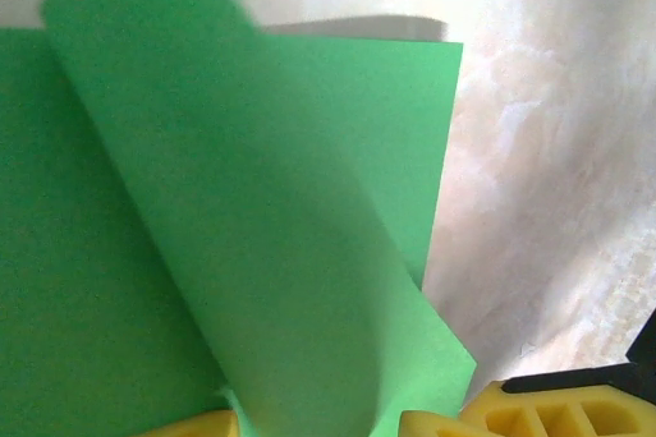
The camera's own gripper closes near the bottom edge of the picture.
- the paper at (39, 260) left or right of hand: left
